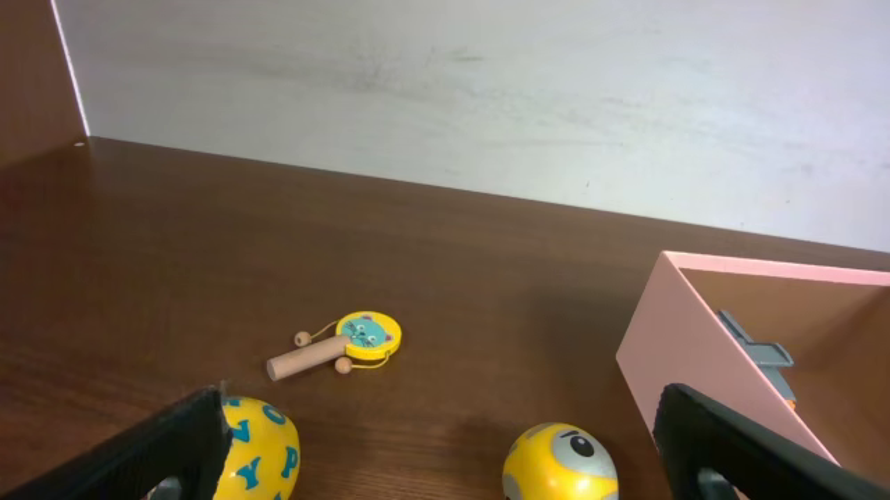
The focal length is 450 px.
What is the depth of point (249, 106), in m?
0.593
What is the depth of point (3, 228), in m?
0.420
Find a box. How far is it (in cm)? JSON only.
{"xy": [814, 307], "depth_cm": 33.8}
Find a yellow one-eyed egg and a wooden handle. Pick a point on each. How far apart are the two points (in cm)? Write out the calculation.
Yellow one-eyed egg: at (558, 465), depth ≈ 21.6 cm
Wooden handle: at (303, 359), depth ≈ 30.7 cm
Difference in the image plane ≈ 15.4 cm
Depth difference = 30.7 - 21.6 = 9.1 cm
Straight-line distance = √(difference in the image plane² + depth difference²) = √(15.4² + 9.1²) = 17.9 cm
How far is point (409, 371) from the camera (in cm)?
32.9
